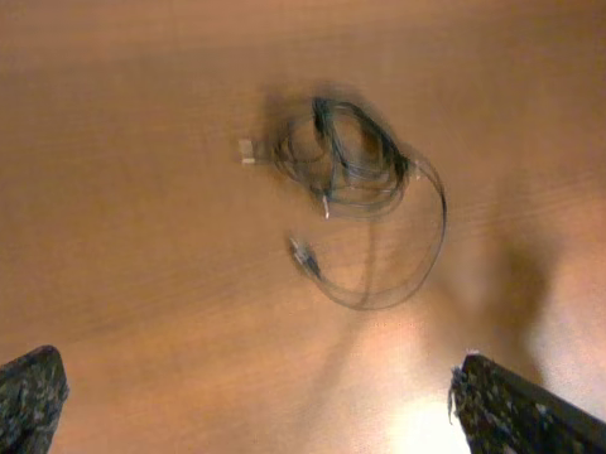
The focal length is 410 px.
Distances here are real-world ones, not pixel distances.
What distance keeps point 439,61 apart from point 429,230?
22.0 centimetres

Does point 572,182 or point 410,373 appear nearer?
point 410,373

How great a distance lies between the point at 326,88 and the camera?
0.458 meters

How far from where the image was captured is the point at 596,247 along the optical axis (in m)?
0.526

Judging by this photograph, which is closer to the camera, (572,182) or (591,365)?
(591,365)

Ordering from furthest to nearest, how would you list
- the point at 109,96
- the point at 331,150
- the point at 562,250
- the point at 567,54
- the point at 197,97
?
the point at 567,54 → the point at 562,250 → the point at 331,150 → the point at 197,97 → the point at 109,96

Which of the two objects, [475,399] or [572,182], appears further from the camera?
[572,182]

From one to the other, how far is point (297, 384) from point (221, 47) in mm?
350

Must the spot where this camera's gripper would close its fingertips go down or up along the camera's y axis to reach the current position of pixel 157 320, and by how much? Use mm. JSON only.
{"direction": "down", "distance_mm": 48}

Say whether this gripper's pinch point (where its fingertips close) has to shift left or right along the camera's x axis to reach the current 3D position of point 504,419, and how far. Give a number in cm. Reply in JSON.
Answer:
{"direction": "right", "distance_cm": 4.8}

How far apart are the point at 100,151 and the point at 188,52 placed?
14.1cm

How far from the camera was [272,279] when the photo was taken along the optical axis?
0.390 m

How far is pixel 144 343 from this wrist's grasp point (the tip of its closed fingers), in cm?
28.6

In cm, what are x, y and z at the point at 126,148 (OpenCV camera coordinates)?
(-16.6, -7.5, 37.5)

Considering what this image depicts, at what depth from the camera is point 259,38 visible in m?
0.447

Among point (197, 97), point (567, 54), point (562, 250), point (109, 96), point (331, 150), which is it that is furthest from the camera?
point (567, 54)

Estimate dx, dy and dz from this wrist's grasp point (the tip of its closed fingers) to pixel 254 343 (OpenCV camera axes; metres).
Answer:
(-0.036, 0.073, 0.277)

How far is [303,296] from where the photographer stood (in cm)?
39.6

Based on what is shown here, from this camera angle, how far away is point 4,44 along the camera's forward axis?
36.0cm

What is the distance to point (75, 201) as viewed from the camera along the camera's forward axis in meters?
0.350

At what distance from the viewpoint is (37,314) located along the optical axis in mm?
320

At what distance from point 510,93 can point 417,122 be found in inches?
5.97

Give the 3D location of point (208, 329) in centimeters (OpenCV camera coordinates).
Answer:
(-8.5, 9.2, 36.1)

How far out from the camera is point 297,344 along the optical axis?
0.384m

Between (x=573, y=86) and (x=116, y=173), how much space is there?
59.5 centimetres

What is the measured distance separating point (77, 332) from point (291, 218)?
0.217m

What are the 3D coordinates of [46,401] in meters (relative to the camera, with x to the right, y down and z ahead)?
(-0.054, 0.037, 0.081)
